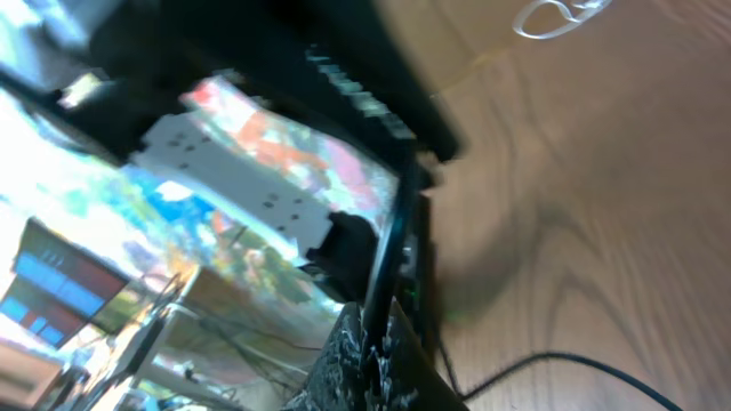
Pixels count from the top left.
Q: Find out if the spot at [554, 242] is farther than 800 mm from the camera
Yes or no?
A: No
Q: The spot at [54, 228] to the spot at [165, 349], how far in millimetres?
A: About 706 mm
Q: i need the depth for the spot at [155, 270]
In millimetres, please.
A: About 1627 mm
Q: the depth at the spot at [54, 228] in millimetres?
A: About 1560 mm
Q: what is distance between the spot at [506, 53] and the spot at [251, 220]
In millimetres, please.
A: About 638 mm
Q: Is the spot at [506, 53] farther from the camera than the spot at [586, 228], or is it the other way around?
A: The spot at [506, 53]
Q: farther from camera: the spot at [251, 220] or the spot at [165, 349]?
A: The spot at [165, 349]
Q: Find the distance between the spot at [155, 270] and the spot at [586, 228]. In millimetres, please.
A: About 1715 mm
